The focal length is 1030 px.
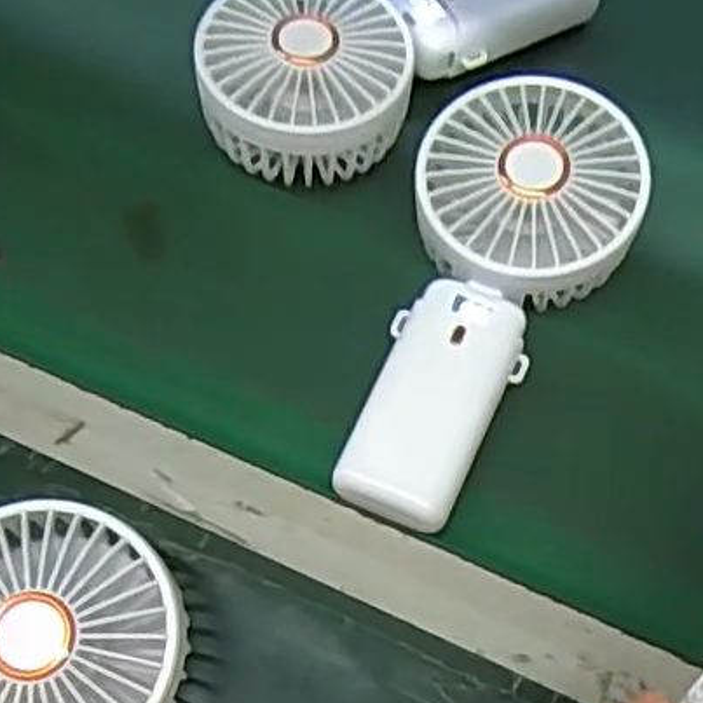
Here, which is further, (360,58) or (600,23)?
(600,23)

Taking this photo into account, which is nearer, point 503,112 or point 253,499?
point 253,499

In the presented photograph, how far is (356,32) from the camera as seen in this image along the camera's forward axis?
0.449m

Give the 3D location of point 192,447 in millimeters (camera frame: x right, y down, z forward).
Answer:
(-61, 38, 395)

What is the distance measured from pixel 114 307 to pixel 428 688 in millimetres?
204

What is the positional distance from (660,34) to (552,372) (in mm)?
197

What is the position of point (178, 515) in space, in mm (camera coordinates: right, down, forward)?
(-63, 61, 373)

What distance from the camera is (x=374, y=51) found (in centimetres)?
44.6

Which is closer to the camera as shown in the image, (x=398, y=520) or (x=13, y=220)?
(x=398, y=520)

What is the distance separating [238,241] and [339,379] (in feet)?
0.259

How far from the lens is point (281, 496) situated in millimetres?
386

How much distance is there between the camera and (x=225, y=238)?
17.73 inches

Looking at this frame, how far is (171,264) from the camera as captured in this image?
0.445 meters

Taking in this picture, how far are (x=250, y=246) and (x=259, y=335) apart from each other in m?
0.043

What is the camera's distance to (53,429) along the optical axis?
1.295 ft

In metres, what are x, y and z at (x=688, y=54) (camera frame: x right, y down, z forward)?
(0.154, -0.132, 0.501)

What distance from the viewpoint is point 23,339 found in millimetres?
421

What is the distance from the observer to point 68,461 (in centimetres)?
38.7

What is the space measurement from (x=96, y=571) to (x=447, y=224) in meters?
0.185

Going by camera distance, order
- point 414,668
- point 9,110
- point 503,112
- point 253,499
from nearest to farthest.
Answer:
point 414,668 < point 253,499 < point 503,112 < point 9,110

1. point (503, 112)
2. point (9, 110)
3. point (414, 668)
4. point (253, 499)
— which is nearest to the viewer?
point (414, 668)

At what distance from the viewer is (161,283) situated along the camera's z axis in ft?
1.444

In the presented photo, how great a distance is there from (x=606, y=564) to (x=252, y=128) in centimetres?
21.9
